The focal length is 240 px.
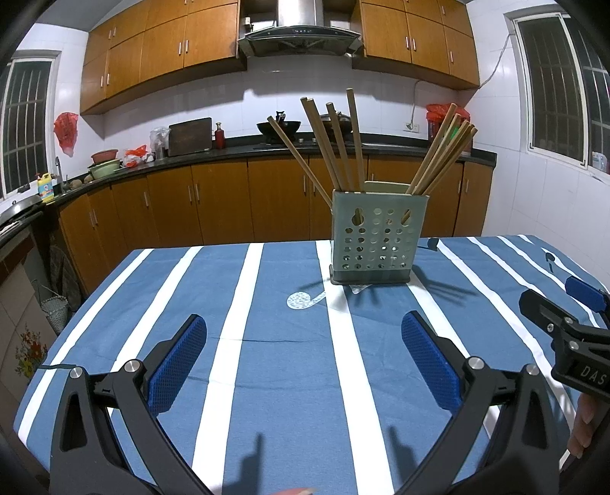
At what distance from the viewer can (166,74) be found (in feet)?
3.877

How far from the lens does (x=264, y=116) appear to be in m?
1.720

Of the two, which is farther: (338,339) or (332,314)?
(332,314)

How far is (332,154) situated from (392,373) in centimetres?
24.5

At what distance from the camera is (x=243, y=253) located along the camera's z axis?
17.22 inches

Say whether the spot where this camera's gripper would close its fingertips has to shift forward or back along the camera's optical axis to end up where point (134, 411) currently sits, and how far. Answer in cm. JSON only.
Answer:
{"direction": "back", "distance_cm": 8.9}

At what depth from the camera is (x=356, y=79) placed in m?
1.601

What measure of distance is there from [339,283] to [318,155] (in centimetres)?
119.6

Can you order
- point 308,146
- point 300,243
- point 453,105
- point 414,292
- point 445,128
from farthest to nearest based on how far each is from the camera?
1. point 308,146
2. point 300,243
3. point 414,292
4. point 445,128
5. point 453,105

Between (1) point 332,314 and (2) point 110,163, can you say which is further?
(2) point 110,163

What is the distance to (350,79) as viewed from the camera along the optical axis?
1.606 m

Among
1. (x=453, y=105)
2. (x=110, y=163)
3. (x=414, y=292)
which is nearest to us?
(x=453, y=105)

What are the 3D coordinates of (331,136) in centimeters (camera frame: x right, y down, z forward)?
(19.0, -78.4, 152.6)

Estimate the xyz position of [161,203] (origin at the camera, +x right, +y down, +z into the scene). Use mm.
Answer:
(-1002, -309, 1415)

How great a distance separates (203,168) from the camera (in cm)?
134.2

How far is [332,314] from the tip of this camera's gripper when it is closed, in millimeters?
176

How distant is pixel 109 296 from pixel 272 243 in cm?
34.0

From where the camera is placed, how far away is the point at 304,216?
60.59 inches

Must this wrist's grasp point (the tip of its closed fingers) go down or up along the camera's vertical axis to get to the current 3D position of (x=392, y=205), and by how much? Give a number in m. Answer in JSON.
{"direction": "up", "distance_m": 0.090}

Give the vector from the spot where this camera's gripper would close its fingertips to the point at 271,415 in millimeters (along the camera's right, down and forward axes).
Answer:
(-29, 117, 39)

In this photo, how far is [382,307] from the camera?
301 millimetres

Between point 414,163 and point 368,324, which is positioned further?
point 414,163

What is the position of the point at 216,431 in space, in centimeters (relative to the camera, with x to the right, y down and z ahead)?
(-7.7, 16.2, 14.8)

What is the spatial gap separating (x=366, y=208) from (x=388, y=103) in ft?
6.488

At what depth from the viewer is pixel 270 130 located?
4.771 ft

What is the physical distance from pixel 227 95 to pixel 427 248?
195.3 centimetres

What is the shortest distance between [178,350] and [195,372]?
0.559ft
